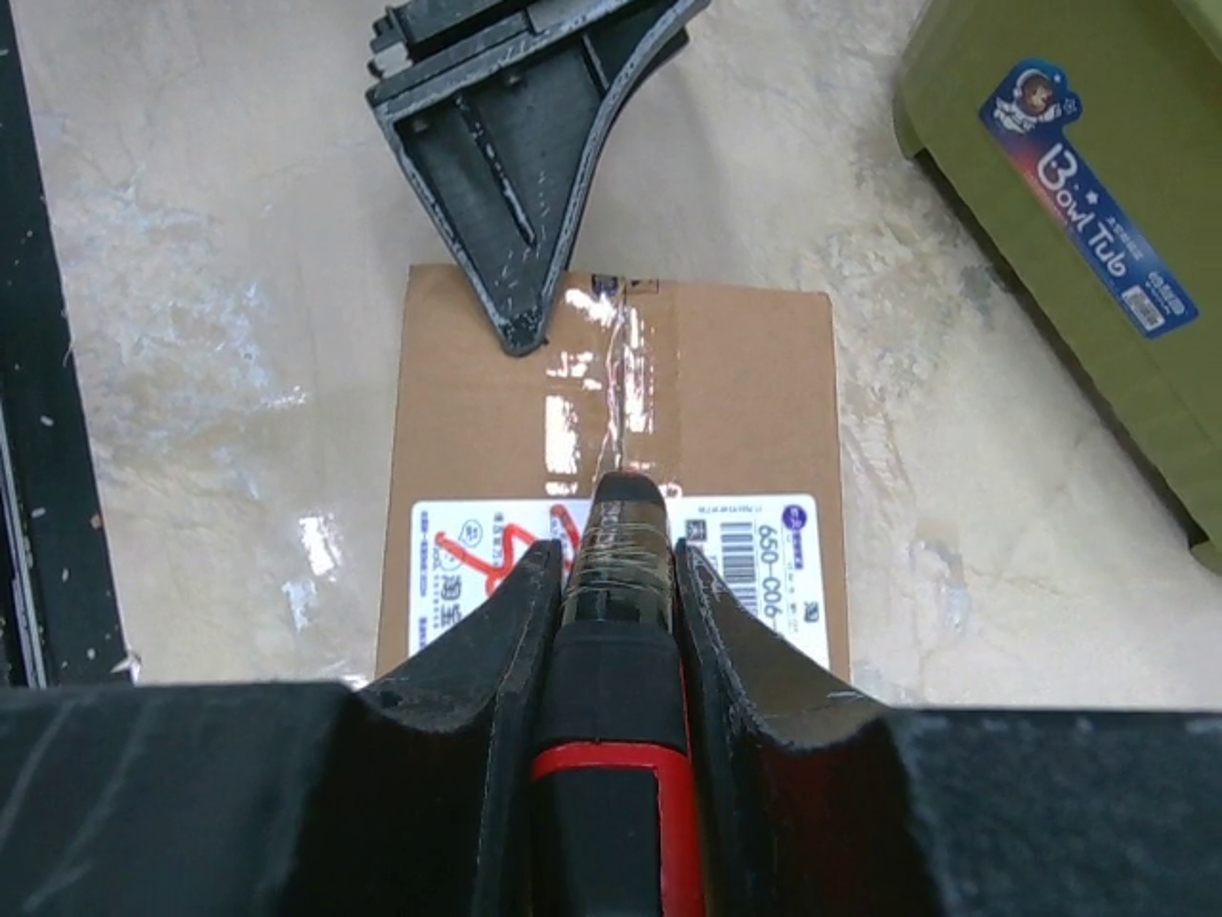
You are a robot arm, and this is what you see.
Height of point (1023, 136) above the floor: 7.8 centimeters
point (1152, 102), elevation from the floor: 12.8 centimeters
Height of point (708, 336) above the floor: 9.7 centimeters
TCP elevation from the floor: 17.9 centimeters
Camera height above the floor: 32.9 centimeters
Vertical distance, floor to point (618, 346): 9.7 centimeters
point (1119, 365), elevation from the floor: 4.4 centimeters
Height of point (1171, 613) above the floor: 0.0 centimeters
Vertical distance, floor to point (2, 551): 0.0 centimeters
